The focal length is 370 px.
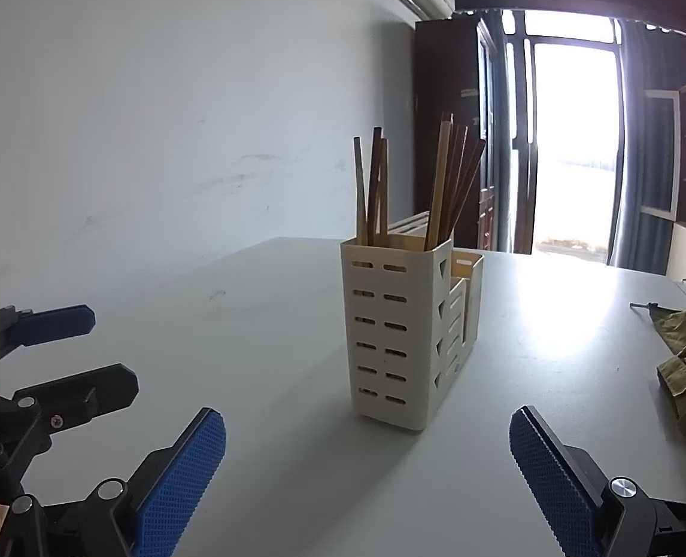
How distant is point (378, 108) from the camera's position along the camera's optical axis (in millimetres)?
1824

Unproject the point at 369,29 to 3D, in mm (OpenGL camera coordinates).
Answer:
(108, 1330, -1629)

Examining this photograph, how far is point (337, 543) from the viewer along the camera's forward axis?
0.650 feet

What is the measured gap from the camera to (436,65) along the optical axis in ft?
6.668

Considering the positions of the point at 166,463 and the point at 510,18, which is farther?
the point at 510,18

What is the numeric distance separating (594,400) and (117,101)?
1.064 meters

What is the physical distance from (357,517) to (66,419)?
0.203 m

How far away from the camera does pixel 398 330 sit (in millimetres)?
274

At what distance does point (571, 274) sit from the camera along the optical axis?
69.5 cm

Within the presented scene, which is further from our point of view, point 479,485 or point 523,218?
point 523,218

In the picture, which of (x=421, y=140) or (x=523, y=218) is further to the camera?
(x=523, y=218)

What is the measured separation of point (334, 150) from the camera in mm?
1530

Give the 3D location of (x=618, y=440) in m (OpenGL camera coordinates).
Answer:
(0.251, -0.142, -0.242)

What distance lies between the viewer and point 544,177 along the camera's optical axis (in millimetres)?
2883

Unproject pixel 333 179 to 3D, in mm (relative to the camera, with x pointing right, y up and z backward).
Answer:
(-44, 426, -1554)

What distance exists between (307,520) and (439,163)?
0.280m

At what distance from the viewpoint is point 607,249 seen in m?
2.693

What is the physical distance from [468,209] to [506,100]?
1322mm

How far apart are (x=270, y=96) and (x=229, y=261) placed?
62.8cm

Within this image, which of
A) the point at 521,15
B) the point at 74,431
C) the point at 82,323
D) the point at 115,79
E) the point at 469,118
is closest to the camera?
the point at 82,323

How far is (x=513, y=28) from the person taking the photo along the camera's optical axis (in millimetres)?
2584

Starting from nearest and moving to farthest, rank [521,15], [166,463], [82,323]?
[166,463] < [82,323] < [521,15]

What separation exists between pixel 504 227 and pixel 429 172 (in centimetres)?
114.3
